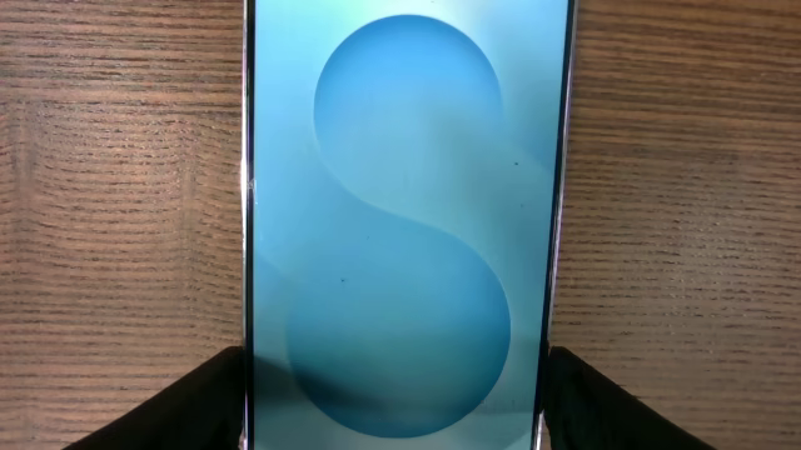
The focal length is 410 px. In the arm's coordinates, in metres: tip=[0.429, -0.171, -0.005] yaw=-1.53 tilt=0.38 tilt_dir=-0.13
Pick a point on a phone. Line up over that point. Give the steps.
Phone: at (407, 91)
Where the gripper would land: (397, 369)
Offset right in the image ≈ 0.002 m
Offset up in the image ≈ 0.063 m
Image right, in the arm's axes = (cos(yaw), sin(yaw)) = (cos(-1.53), sin(-1.53)) = (0.041, -0.999)
Image up, in the arm's axes = (-sin(yaw), cos(yaw)) = (0.999, 0.041)
Move = offset right × image right + offset up × image up = 0.002 × (0.041, -0.999) + 0.063 × (0.999, 0.041) = (0.063, 0.001) m
New position = tip + move = (0.429, -0.171) + (0.063, 0.001) = (0.492, -0.170) m
Length of the move = √(0.063² + 0.001²) = 0.063 m
Lined up before the move (within 0.02 m)? 0.063 ≥ 0.02, so no
